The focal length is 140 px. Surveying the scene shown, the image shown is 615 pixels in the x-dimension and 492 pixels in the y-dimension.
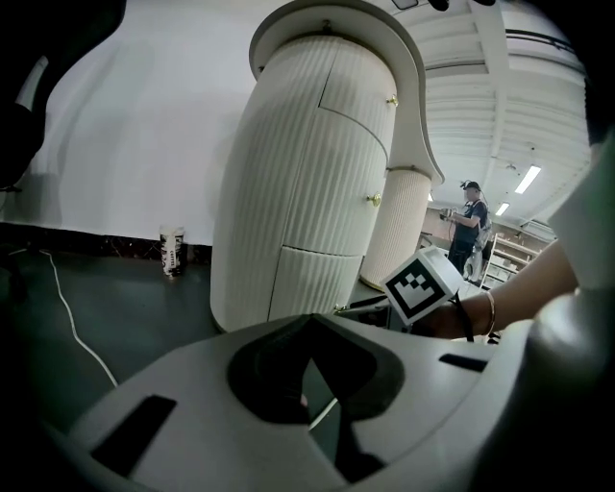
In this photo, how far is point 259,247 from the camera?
22.2cm

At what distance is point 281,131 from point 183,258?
57.1 cm

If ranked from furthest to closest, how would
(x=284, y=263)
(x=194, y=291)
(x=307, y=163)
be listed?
(x=194, y=291) > (x=284, y=263) > (x=307, y=163)

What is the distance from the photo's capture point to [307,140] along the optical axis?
0.604 ft

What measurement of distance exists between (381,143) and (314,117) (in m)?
0.14

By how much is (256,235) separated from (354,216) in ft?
0.54

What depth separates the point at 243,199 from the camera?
216 mm

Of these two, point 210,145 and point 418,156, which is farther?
point 418,156

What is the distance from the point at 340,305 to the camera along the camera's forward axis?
0.947 feet

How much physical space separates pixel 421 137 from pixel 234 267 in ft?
2.47

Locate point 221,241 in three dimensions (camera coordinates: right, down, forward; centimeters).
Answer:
(-16.4, -0.9, 25.1)

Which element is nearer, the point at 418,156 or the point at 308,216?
the point at 308,216

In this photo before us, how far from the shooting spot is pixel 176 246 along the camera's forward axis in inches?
15.05

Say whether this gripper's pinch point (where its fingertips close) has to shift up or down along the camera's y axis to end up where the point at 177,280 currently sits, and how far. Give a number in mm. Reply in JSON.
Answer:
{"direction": "down", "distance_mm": 65}

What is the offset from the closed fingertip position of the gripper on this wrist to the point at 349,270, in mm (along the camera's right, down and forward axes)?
(72, -7, 162)

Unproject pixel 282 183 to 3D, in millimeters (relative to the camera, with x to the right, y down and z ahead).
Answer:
(-36, -93, 199)

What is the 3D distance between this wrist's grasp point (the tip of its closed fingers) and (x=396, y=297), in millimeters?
99

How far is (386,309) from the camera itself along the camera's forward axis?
6.87 inches

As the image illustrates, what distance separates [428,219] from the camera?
4559 millimetres

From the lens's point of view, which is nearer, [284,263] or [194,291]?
[284,263]

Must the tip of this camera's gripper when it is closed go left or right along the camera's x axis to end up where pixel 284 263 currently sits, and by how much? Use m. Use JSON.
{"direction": "left", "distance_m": 0.044}

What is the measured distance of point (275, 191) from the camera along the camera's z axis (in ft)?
0.67

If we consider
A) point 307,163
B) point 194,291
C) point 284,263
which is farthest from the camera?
point 194,291

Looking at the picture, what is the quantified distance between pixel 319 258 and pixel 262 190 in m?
0.14

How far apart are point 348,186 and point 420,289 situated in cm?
17.5

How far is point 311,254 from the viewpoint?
0.743ft

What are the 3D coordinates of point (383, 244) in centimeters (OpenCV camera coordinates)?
(42.8, -1.1, 76.4)
